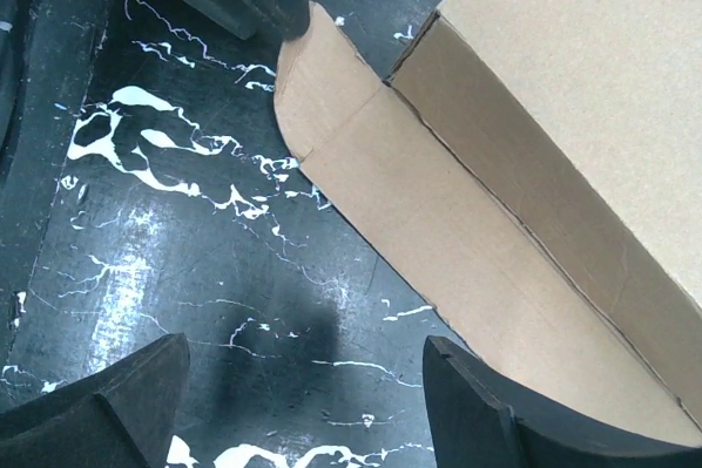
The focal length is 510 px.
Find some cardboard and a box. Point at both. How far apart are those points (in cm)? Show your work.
Cardboard: at (443, 231), depth ≈ 24.5 cm
Box: at (574, 175), depth ≈ 19.0 cm
Gap across the image ≈ 4.0 cm
Depth gap = 24.5 - 19.0 = 5.5 cm
Distance = √(gap across the image² + depth gap²) = √(4.0² + 5.5²) = 6.8 cm
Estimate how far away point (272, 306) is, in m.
0.235
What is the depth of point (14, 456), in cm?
6.7
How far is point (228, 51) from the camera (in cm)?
22.9
